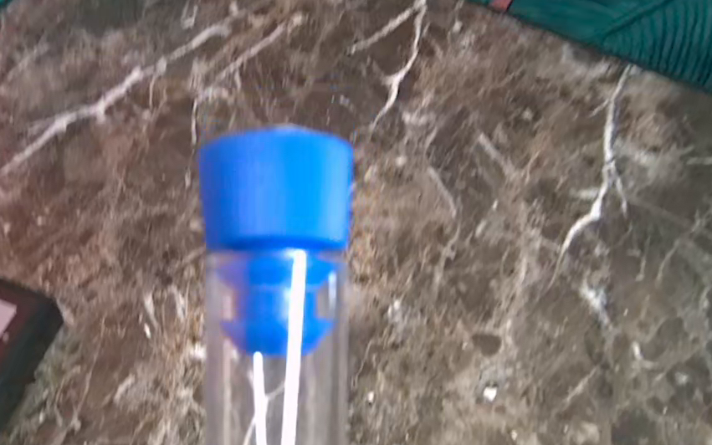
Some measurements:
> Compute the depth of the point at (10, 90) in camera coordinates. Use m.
0.413 meters
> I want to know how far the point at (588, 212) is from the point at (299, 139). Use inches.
15.7 inches
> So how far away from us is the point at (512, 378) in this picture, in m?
0.339 meters
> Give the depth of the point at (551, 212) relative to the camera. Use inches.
16.6 inches
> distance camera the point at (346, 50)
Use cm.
49.6 centimeters
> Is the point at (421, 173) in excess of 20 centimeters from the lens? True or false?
True
